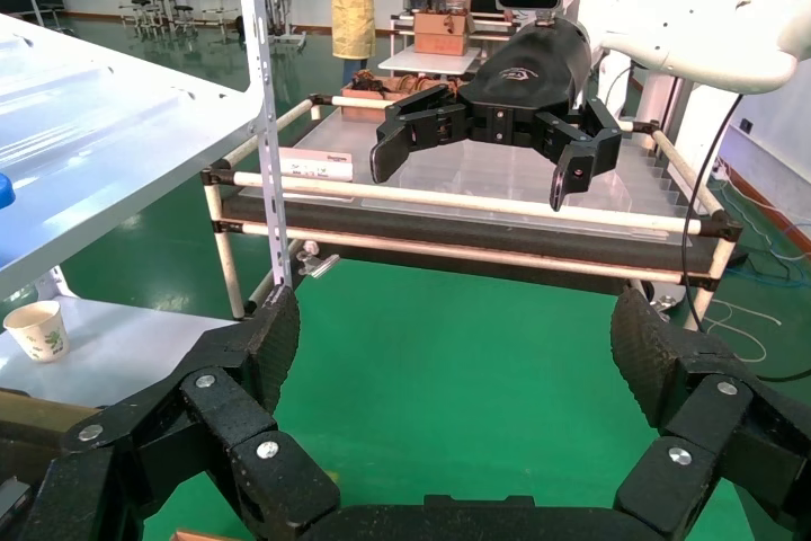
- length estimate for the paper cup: 10 centimetres.
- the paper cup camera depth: 76 centimetres.
